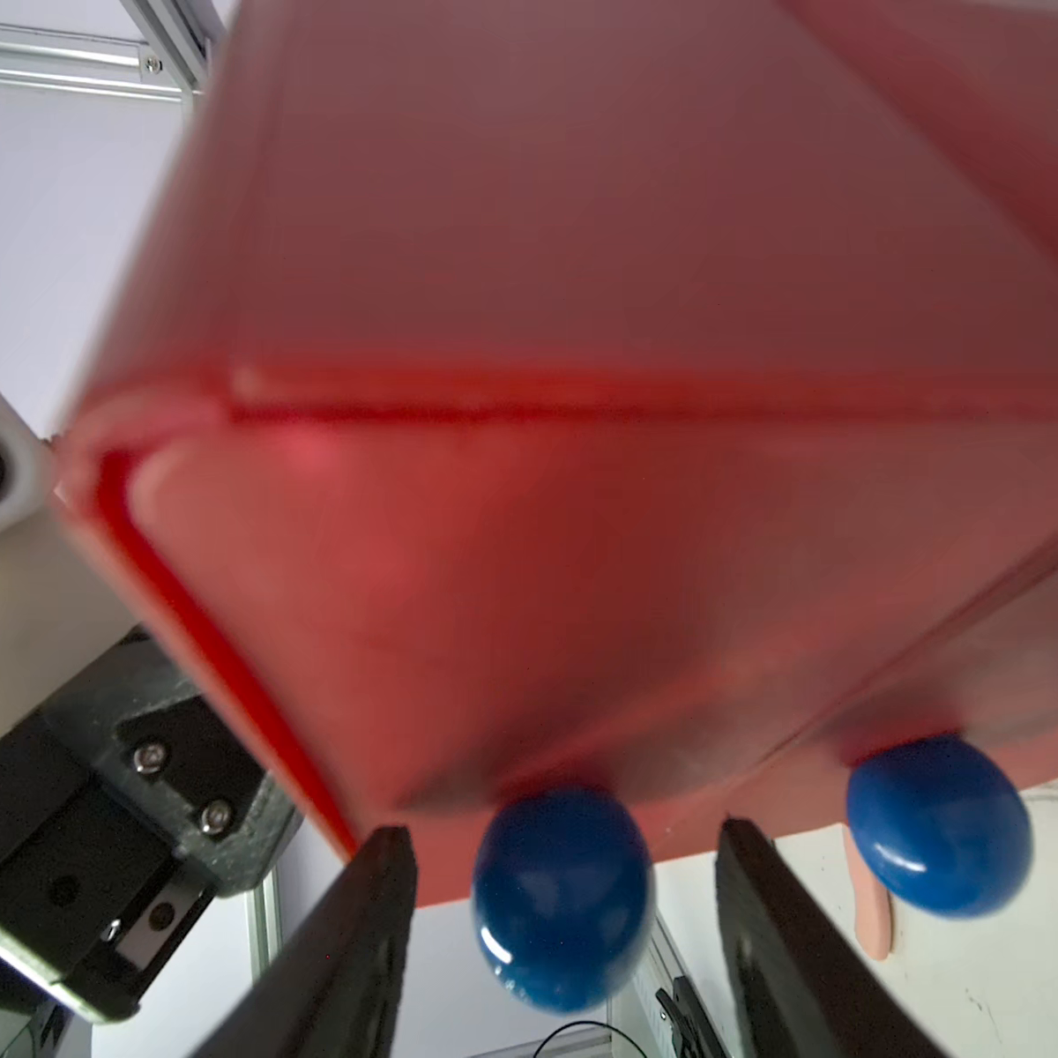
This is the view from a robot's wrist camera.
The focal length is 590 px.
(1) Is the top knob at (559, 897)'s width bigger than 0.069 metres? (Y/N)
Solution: N
